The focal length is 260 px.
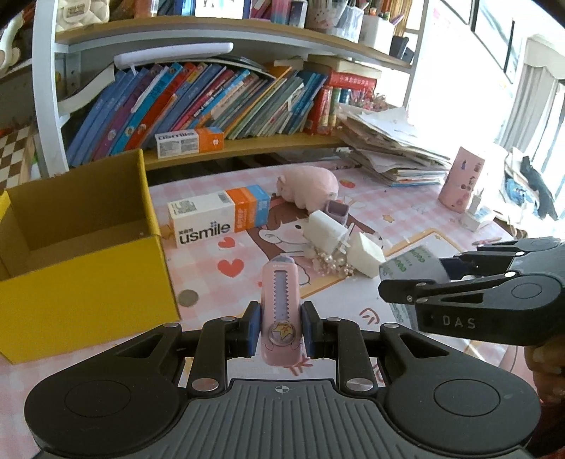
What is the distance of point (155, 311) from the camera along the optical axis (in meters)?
0.24

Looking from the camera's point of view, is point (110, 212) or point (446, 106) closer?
point (110, 212)

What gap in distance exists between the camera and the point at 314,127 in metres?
0.71

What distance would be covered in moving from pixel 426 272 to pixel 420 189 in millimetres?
552

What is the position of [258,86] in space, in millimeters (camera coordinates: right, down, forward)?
(-60, -380, 555)

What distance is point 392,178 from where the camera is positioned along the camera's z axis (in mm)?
606

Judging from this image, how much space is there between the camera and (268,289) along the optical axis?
0.478 feet

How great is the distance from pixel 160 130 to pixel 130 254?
426 millimetres

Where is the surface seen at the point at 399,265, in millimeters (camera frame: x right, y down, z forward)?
(99, 19, 210)

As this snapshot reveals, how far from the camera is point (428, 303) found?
0.13m

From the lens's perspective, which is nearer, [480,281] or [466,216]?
[480,281]

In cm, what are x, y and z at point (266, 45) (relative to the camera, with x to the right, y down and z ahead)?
(-4.9, -56.8, 59.7)

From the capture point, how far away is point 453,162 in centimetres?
56.0

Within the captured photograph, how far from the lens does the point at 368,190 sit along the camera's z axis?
1.895 feet

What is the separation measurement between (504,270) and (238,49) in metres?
0.76

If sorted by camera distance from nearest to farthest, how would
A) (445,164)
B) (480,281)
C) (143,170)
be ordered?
(480,281) < (143,170) < (445,164)

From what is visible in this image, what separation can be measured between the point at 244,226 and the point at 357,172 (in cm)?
39.5

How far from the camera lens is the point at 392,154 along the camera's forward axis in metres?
0.62

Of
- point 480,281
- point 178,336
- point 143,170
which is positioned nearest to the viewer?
point 178,336

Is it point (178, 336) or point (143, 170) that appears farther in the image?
point (143, 170)

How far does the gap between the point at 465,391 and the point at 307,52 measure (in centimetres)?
88.8

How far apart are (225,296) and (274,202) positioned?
0.744ft

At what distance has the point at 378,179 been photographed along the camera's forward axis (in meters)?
0.64
